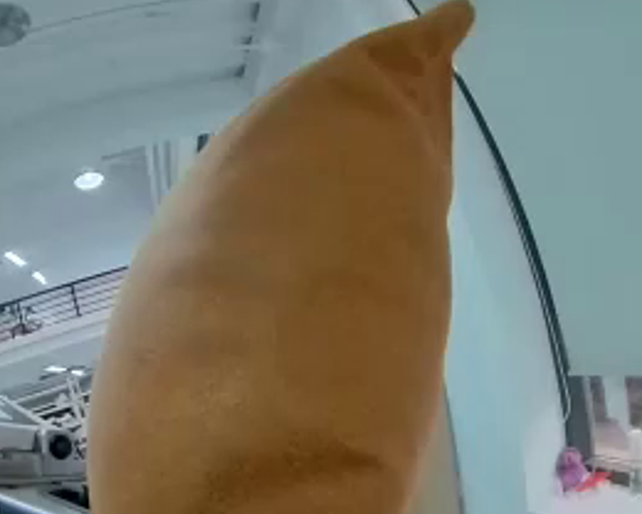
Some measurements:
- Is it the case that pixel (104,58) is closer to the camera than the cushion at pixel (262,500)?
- no
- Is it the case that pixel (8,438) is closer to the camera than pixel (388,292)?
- no
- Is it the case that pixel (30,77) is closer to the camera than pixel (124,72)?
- yes
